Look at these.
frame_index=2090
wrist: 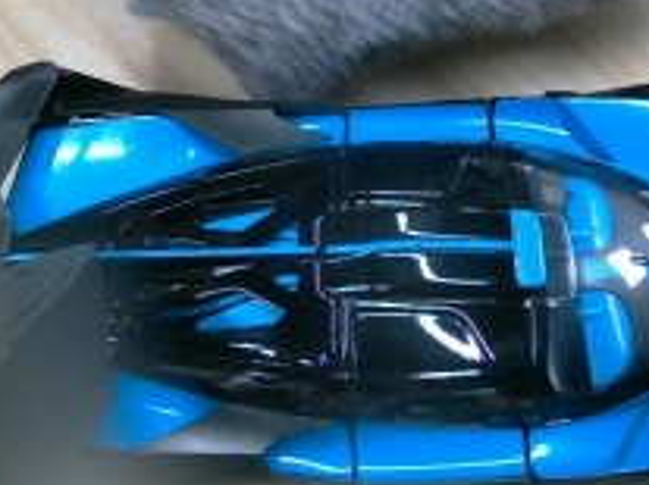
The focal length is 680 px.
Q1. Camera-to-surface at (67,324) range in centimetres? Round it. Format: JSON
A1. {"value_cm": 7}

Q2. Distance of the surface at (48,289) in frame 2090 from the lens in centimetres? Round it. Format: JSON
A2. {"value_cm": 7}

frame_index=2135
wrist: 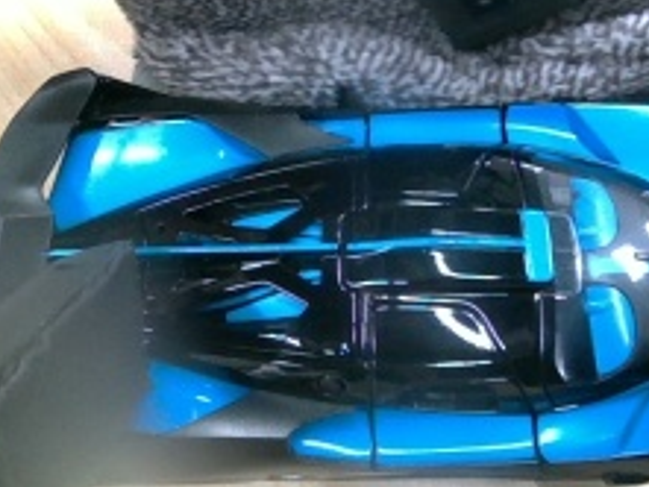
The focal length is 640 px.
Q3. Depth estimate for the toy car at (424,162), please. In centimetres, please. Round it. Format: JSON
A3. {"value_cm": 10}

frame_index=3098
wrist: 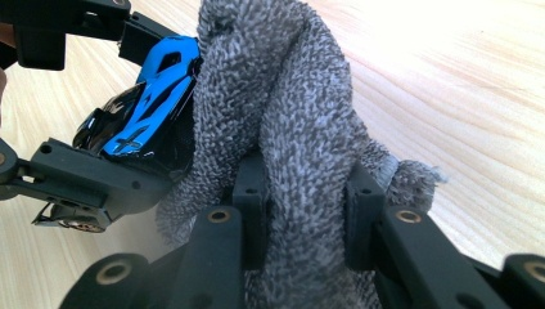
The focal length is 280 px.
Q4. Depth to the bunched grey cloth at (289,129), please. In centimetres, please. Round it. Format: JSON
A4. {"value_cm": 8}

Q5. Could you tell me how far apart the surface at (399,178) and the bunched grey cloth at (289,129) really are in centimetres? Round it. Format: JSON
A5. {"value_cm": 7}

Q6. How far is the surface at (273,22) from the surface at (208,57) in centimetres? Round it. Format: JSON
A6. {"value_cm": 2}

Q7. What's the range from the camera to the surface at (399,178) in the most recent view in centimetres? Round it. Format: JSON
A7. {"value_cm": 12}

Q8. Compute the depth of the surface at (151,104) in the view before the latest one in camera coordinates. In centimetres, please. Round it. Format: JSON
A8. {"value_cm": 11}

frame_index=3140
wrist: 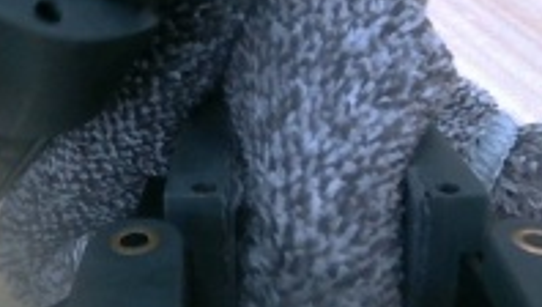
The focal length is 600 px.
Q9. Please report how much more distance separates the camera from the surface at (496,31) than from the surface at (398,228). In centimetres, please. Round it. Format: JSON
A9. {"value_cm": 12}

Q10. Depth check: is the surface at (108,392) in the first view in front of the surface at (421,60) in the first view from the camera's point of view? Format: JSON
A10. {"value": true}

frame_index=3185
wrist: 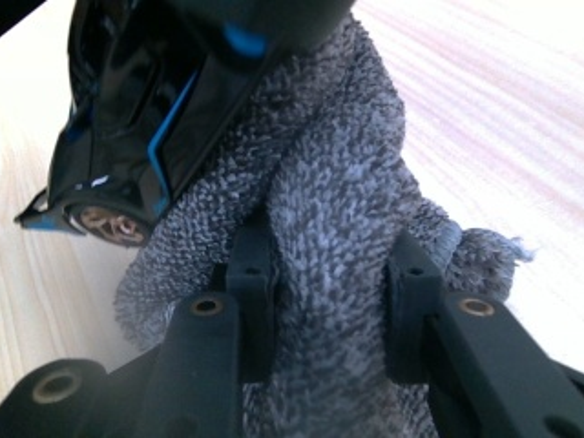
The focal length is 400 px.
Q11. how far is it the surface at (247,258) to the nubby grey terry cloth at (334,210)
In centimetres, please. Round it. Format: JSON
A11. {"value_cm": 2}

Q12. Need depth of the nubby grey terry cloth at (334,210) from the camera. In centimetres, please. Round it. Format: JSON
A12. {"value_cm": 8}

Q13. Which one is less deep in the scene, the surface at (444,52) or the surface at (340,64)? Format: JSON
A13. {"value": "surface at (340,64)"}

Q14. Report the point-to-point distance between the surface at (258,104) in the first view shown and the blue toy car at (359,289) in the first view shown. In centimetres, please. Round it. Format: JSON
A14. {"value_cm": 4}

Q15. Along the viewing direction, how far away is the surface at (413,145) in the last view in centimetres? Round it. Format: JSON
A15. {"value_cm": 18}

